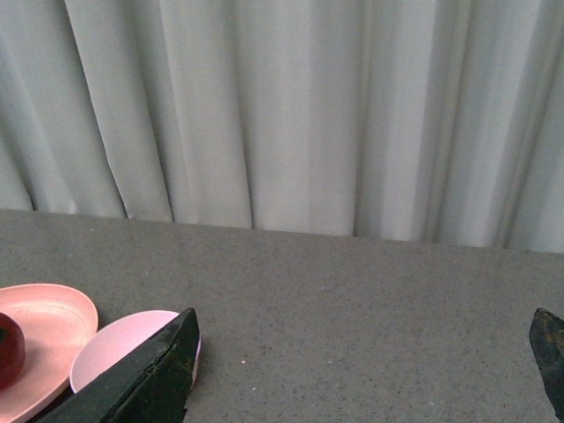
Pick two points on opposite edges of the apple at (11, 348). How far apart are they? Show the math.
Actual size: about 6.5 cm
Endpoints: (11, 318), (11, 383)
Apparent size = 383 - 318 = 65 px
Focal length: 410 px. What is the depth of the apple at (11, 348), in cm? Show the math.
Depth = focal length * actual size / apparent size = 410 * 6.5 / 65 = 41.0 cm
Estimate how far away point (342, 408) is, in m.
0.401
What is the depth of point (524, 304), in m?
0.536
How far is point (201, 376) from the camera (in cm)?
43.3
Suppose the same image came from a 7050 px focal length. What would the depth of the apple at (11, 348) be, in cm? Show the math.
Depth = focal length * actual size / apparent size = 7050 * 6.5 / 65 = 705.0 cm
